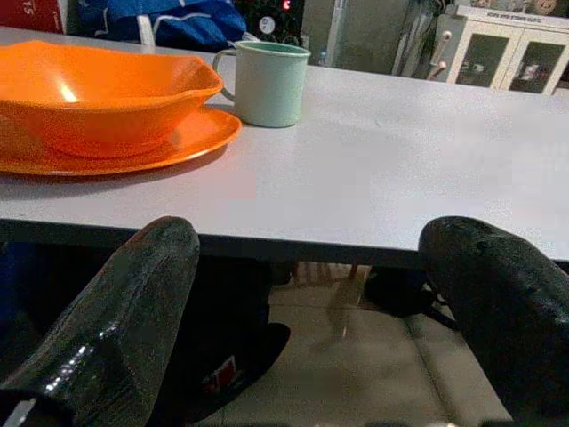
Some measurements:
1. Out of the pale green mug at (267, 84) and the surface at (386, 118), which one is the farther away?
The farther one is the surface at (386, 118).
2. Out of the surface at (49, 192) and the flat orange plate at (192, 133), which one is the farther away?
The farther one is the flat orange plate at (192, 133).
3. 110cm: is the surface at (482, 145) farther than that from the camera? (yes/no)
No.
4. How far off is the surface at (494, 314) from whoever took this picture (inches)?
About 2.9in.
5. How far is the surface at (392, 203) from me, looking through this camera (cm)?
Approximately 28.8cm.
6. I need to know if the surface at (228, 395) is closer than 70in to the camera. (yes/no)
Yes.
